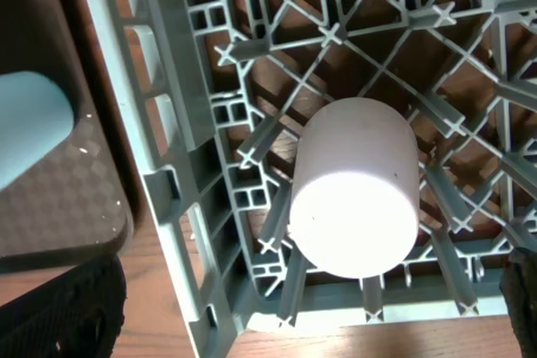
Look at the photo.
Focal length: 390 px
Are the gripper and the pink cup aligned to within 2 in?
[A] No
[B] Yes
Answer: B
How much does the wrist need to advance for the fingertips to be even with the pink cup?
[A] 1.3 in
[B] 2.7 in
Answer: B
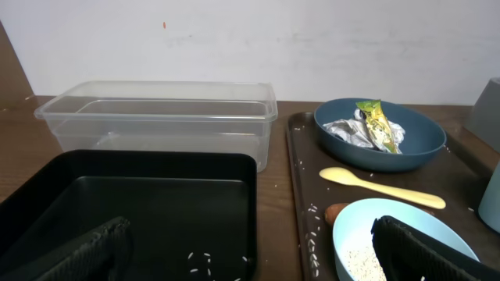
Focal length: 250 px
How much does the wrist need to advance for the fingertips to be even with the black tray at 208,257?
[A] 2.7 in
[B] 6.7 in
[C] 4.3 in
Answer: C
